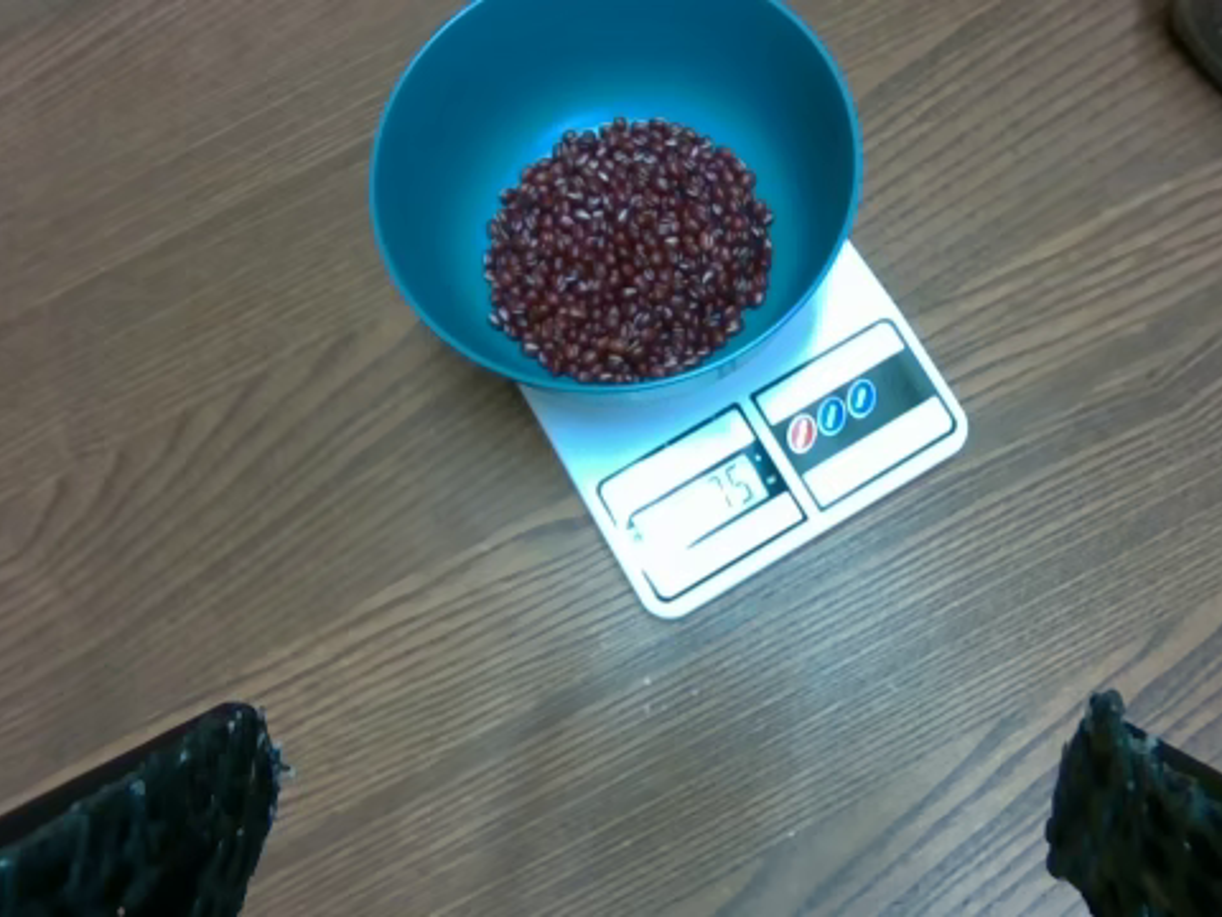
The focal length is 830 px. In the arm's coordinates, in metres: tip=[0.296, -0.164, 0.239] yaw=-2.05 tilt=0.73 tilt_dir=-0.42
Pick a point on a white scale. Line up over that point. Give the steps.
White scale: pixel (721, 467)
Spot straight below the gripper: (704, 713)
Offset right in the image ≈ 0.007 m
Offset up in the image ≈ 0.097 m
Image right, in the arm's axes = (cos(yaw), sin(yaw)) = (cos(-2.05), sin(-2.05)) = (-0.461, -0.887)
Image up, in the arm's axes = (-sin(yaw), cos(yaw)) = (0.887, -0.461)
Move = offset right × image right + offset up × image up = 0.007 × (-0.461, -0.887) + 0.097 × (0.887, -0.461) = (0.083, -0.051) m
New position = tip + move = (0.296, -0.164) + (0.083, -0.051) = (0.379, -0.215) m
Length of the move = √(0.083² + (-0.051)²) = 0.097 m
Already lined up (within 0.02 m)? 0.097 ≥ 0.02, so no
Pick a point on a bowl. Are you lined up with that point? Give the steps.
Bowl: pixel (535, 67)
Spot straight below the gripper: (704, 713)
Offset right in the image ≈ -0.067 m
Offset up in the image ≈ 0.246 m
Image right, in the arm's axes = (cos(yaw), sin(yaw)) = (cos(-2.05), sin(-2.05)) = (-0.461, -0.887)
Image up, in the arm's axes = (-sin(yaw), cos(yaw)) = (0.887, -0.461)
Move = offset right × image right + offset up × image up = -0.067 × (-0.461, -0.887) + 0.246 × (0.887, -0.461) = (0.249, -0.054) m
New position = tip + move = (0.296, -0.164) + (0.249, -0.054) = (0.545, -0.218) m
Length of the move = √(0.249² + (-0.054)²) = 0.255 m
Lined up (within 0.02 m)? 0.255 ≥ 0.02, so no
